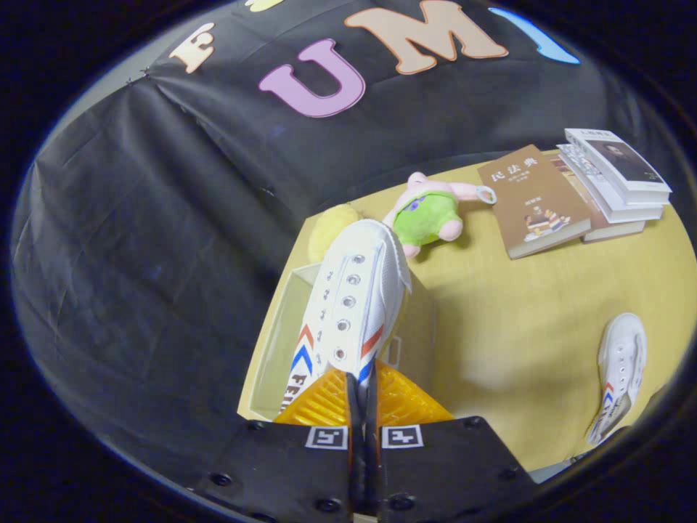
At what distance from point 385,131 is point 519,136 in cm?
42.5

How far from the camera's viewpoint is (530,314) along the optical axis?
0.274 m

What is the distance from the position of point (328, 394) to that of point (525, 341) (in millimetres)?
315

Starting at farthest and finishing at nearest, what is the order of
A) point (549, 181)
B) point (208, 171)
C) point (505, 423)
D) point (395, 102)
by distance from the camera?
point (208, 171), point (395, 102), point (549, 181), point (505, 423)

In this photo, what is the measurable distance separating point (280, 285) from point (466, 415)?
0.664 metres

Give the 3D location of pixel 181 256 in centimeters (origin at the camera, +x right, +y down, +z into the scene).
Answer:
(-55.7, -2.7, 65.0)

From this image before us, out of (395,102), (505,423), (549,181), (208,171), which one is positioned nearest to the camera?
(505,423)

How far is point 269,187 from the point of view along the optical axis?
36.30 inches

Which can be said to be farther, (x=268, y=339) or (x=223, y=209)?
(x=223, y=209)

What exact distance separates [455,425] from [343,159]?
2.797 feet

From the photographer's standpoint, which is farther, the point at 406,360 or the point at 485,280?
the point at 485,280

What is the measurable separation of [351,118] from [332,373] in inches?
30.68

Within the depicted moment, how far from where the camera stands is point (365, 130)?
654 millimetres

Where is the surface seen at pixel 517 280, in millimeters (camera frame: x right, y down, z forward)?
(273, 32, 316)

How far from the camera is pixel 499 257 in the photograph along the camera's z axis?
35.8cm

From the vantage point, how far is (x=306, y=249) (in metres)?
0.738

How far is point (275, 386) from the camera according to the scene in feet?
0.990

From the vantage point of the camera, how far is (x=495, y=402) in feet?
0.754

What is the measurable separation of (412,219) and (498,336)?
27.0 centimetres

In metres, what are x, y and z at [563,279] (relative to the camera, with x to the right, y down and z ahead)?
(0.336, 0.028, 0.261)

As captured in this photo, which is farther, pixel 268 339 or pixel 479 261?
pixel 479 261

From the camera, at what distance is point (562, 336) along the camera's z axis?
0.723ft

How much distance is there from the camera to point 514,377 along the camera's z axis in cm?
23.6
